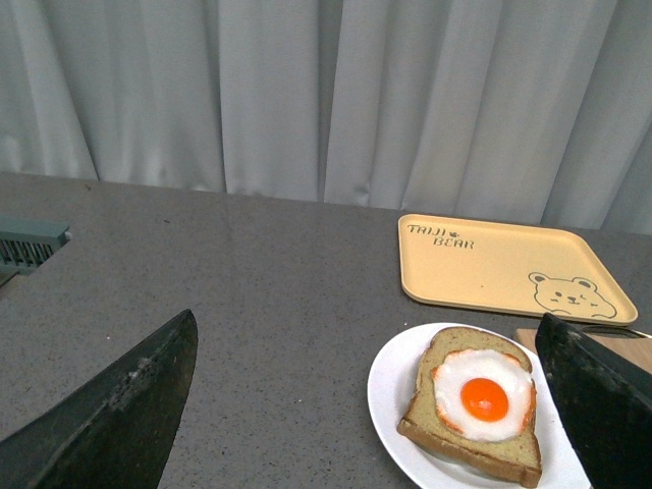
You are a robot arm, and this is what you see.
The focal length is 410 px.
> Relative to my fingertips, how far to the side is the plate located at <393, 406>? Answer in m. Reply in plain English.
Centering the tool tip on the plate located at <393, 406> calls for a sideways translation of 0.053 m to the right.
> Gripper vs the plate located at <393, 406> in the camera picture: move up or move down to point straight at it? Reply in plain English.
In the wrist camera image, pointing straight at the plate located at <393, 406> requires the gripper to move down.
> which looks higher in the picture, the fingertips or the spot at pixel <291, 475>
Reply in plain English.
The fingertips are higher in the picture.
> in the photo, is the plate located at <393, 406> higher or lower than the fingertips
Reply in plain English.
In the photo, the plate located at <393, 406> appears lower than the fingertips.
